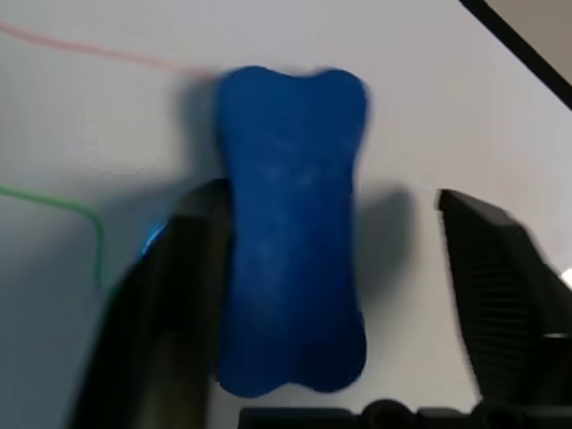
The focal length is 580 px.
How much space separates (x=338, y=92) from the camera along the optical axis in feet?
0.516

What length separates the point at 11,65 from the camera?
0.168 m

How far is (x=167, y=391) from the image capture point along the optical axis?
0.285 ft

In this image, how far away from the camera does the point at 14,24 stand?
170 millimetres

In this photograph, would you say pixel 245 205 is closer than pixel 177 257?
No

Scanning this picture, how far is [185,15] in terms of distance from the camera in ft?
0.580

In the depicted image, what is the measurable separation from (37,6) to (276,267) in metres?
0.107

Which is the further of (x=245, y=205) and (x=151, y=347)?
(x=245, y=205)

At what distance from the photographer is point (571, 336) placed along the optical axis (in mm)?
87

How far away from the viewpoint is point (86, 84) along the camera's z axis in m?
0.170

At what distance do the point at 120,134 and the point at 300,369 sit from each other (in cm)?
8.4

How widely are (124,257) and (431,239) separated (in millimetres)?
89

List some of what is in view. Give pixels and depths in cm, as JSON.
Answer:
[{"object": "faint pink stroke", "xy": [72, 46], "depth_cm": 17.1}, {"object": "green squiggle", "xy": [21, 196], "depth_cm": 16.3}, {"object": "eraser", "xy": [289, 223], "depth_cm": 14.5}]

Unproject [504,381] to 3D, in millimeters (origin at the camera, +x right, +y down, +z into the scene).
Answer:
(39, 30, 103)

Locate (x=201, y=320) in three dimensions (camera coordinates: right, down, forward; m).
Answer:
(-0.013, 0.016, 0.092)

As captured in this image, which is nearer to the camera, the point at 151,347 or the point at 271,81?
the point at 151,347

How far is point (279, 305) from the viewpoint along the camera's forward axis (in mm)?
138

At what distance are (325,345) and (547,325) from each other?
61 millimetres
